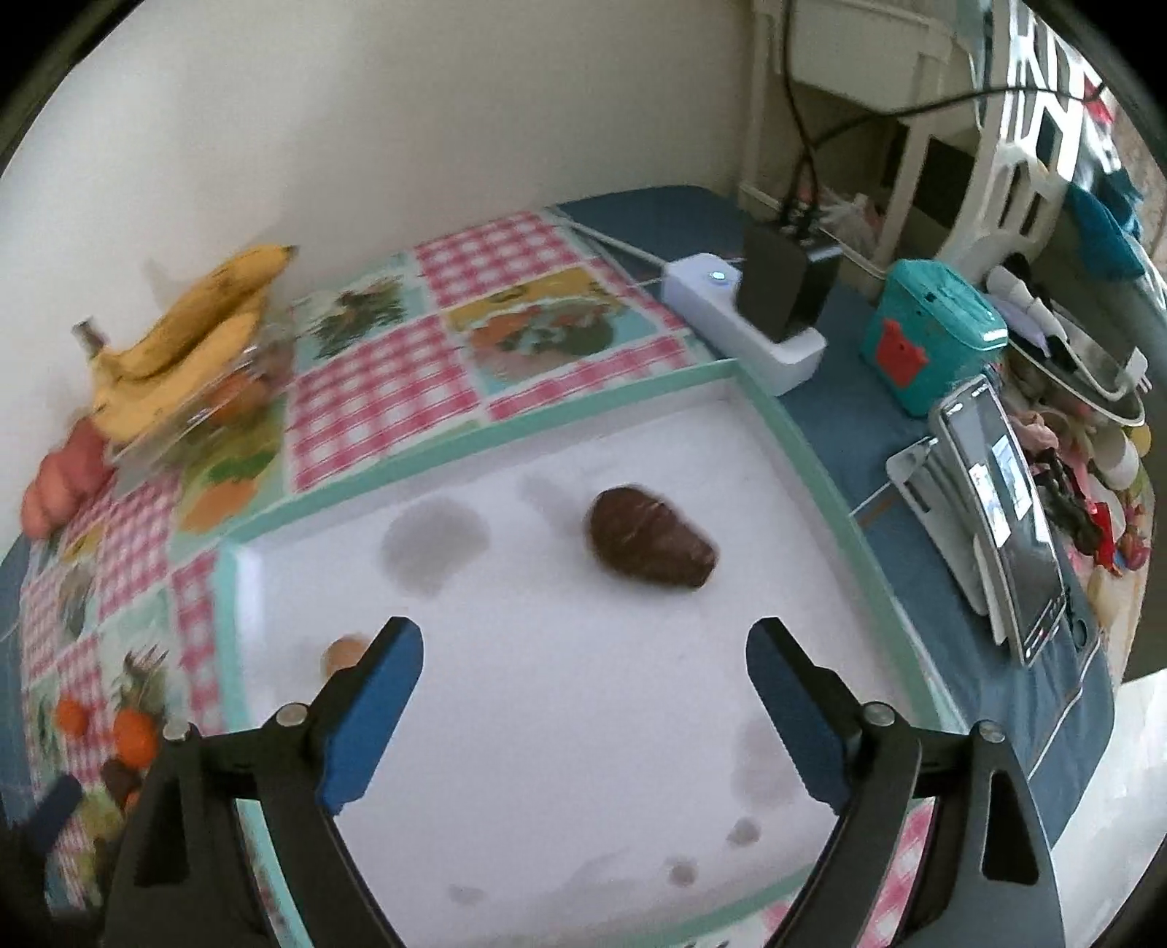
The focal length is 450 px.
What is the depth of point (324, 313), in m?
0.317
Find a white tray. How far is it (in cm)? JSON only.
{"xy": [585, 741], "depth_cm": 16.0}
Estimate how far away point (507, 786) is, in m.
0.152
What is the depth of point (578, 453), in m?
0.222
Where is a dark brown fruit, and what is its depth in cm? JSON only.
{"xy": [642, 538], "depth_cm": 16.9}
